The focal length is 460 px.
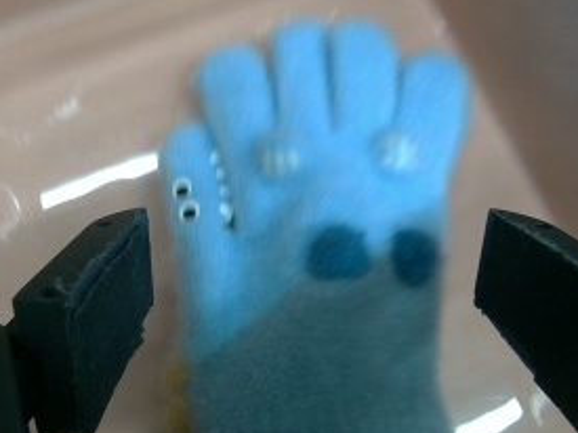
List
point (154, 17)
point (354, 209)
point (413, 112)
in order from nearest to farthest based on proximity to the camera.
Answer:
1. point (354, 209)
2. point (413, 112)
3. point (154, 17)

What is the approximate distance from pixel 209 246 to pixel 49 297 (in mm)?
38

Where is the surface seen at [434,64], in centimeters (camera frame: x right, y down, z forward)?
(4.2, -4.4, 13.3)

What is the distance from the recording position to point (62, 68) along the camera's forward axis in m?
0.142

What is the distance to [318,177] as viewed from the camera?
119mm

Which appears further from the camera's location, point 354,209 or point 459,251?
point 459,251

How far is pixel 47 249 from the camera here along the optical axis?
0.134 meters

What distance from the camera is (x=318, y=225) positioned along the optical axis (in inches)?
3.76

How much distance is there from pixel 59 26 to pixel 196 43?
0.044 m

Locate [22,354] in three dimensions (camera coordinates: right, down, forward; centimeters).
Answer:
(-3.8, 1.9, 6.3)

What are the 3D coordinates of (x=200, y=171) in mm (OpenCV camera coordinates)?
(-21, -11, 107)

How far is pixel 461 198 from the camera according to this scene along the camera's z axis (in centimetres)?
14.7

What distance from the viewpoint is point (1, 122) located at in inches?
5.42

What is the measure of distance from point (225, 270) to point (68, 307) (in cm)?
3.9

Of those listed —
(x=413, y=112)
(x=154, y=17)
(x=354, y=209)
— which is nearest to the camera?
(x=354, y=209)

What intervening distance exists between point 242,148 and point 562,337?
0.073 meters

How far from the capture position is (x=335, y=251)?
93 mm

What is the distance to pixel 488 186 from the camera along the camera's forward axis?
14.8 centimetres

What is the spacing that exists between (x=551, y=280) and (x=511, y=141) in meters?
0.084

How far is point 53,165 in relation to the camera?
13.8 cm

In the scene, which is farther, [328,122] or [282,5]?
[282,5]

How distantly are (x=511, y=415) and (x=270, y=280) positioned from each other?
0.312 ft

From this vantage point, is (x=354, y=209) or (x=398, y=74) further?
(x=398, y=74)
